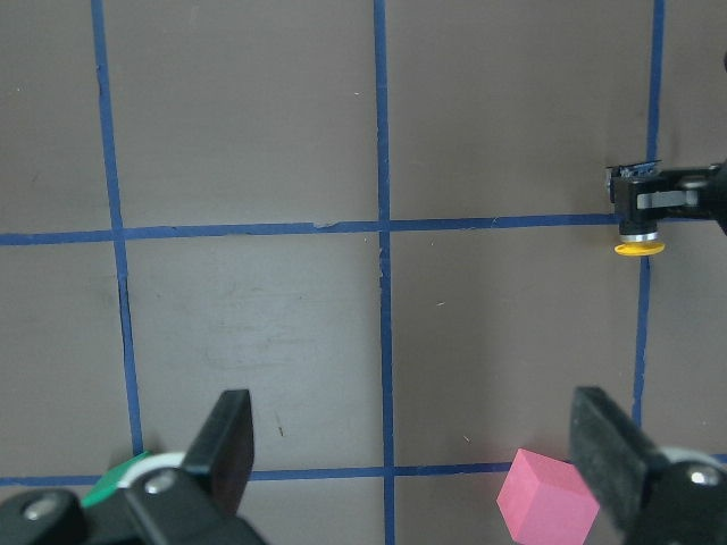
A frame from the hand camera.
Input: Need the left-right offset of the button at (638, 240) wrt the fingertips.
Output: Right 20.4 centimetres
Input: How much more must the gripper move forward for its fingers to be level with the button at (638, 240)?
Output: About 29.6 centimetres
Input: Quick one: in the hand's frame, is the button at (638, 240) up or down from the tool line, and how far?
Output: Up 0.5 centimetres
